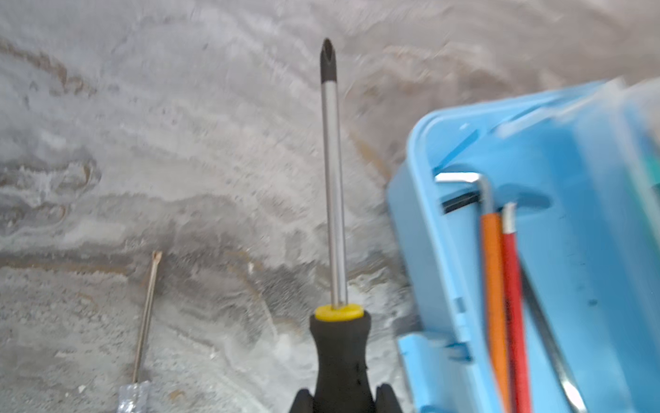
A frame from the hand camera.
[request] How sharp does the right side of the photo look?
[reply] The right side of the photo looks blurry and out of focus.
[request] What distance separates the spot at pixel (561, 374) from the camera (cm)? Answer in JSON.
[reply] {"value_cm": 21.2}
[request] Of the two, point (300, 29) and point (72, 244), which one is farther back? Answer in JSON.
[reply] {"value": "point (300, 29)"}
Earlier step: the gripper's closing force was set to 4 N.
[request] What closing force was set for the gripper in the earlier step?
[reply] The gripper's closing force was set to 4 N.
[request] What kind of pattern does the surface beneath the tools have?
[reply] It has a marbled, stone-like pattern of grey swirls with some brownish streaks.
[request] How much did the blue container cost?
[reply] The photo can't show what the blue container cost, so there's no way to tell.
